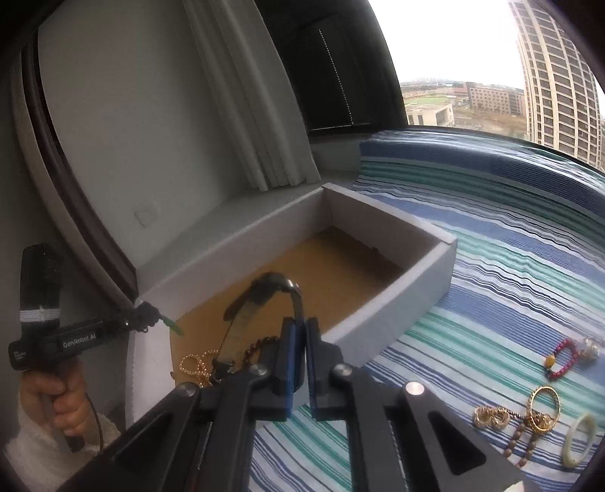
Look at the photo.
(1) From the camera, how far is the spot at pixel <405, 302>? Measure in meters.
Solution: 0.240
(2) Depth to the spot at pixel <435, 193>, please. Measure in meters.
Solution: 0.493
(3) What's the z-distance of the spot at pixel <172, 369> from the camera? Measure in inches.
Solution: 13.7
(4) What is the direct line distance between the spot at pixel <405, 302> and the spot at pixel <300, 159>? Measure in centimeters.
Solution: 63.9
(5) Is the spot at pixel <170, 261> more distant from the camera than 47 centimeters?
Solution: yep
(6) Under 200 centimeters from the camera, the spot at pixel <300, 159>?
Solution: yep
